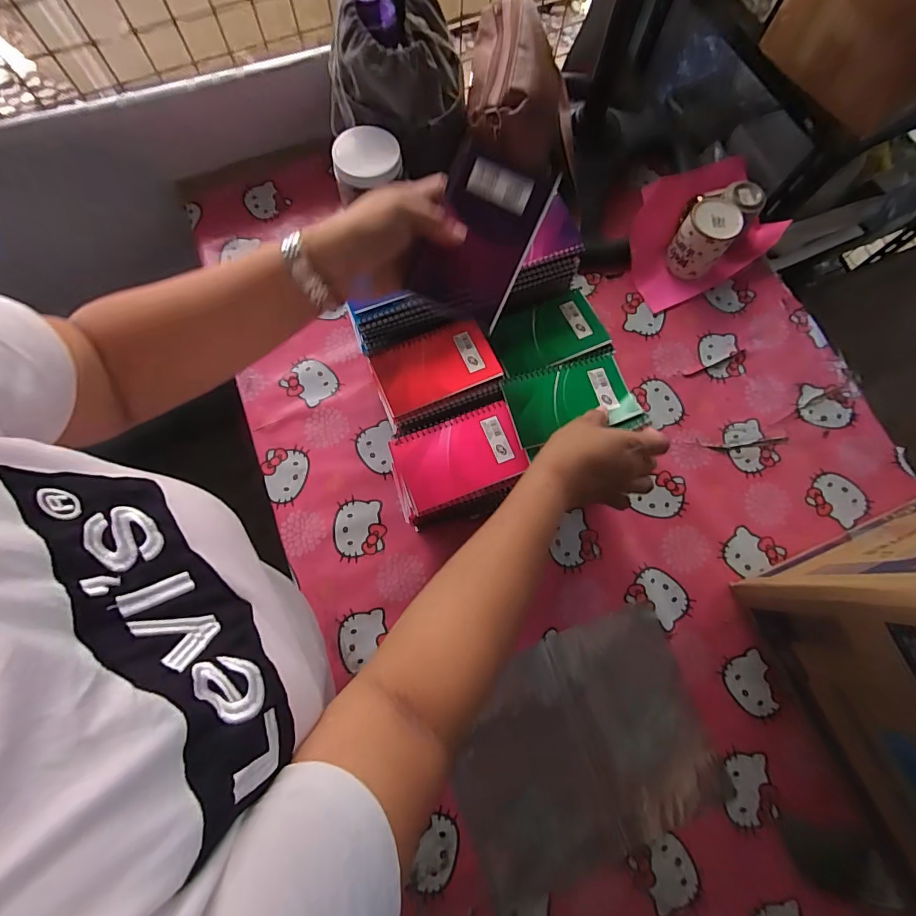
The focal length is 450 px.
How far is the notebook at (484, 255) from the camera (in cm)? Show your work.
Endpoints: (509, 166), (442, 308)
Physical span ≈ 12.8 cm
Apparent span = √((509 - 442)² + (308 - 166)²) = 157 px
Depth = focal length × physical span / apparent span = 450 × 12.8 / 157 = 36.7 cm
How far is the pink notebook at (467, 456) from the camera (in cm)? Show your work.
Endpoints: (399, 499), (527, 452)
Physical span ≈ 14.6 cm
Apparent span = √((527 - 399)² + (499 - 452)²) = 136 px
Depth = focal length × physical span / apparent span = 450 × 14.6 / 136 = 48.3 cm
